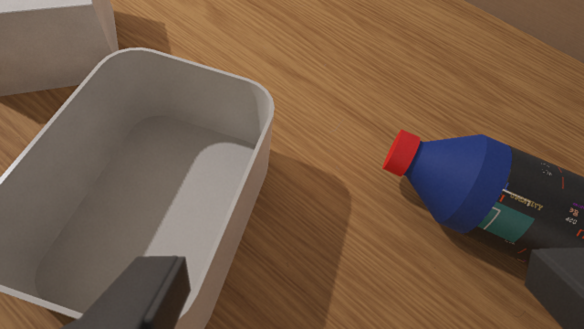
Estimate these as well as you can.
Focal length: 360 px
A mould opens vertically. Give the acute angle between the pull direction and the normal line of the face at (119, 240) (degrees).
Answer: 0 degrees
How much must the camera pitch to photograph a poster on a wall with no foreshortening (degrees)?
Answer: 58 degrees
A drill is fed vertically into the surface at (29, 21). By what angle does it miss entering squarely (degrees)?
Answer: 90 degrees
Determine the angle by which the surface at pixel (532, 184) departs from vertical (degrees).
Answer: 77 degrees
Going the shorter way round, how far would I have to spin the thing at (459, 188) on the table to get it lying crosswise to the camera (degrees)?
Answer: 25 degrees
